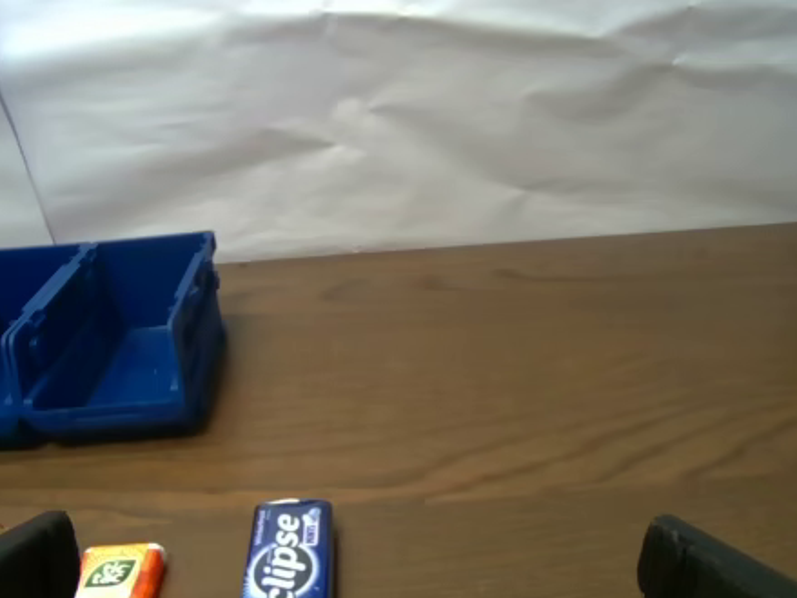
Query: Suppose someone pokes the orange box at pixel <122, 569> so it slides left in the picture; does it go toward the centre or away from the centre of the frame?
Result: away from the centre
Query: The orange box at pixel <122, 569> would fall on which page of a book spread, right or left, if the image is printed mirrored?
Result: right
